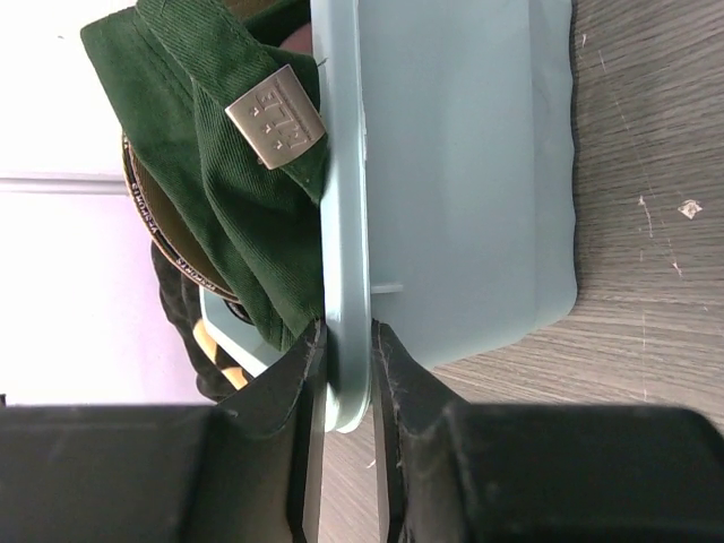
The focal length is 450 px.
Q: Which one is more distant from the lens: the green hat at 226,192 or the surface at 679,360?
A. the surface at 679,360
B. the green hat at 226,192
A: A.
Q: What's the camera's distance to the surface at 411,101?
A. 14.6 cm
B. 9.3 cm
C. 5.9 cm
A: A.
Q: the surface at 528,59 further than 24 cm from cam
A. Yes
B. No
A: B.
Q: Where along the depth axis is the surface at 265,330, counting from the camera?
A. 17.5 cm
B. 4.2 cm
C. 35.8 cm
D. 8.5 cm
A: A.
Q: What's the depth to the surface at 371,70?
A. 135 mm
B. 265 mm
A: A.
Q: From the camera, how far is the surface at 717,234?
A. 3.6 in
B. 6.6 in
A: B.
